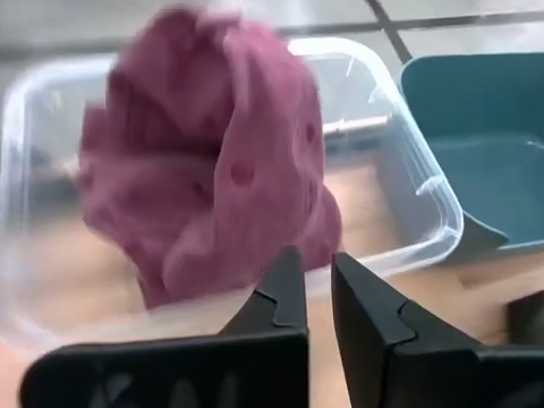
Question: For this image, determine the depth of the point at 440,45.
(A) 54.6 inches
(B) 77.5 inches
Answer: B

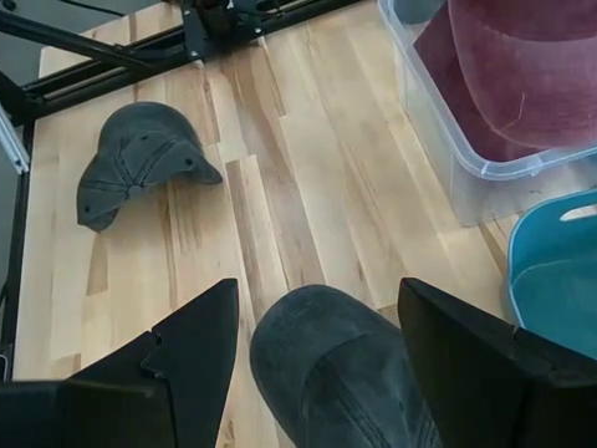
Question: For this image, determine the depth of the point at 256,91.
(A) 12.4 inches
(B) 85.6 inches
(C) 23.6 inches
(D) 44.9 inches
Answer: C

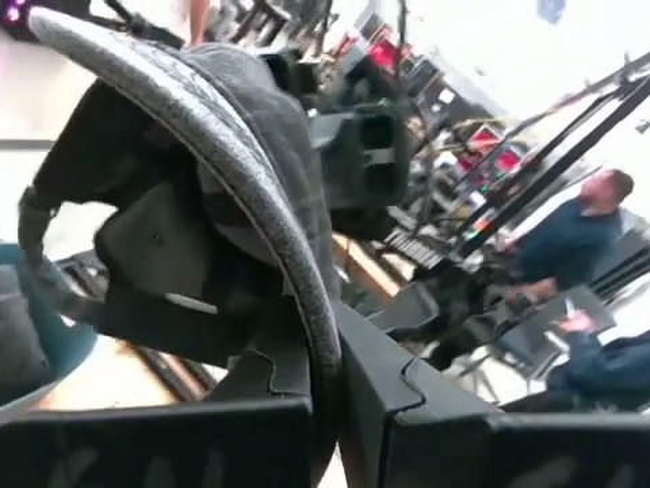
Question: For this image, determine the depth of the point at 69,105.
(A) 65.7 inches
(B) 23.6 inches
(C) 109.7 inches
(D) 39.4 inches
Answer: C

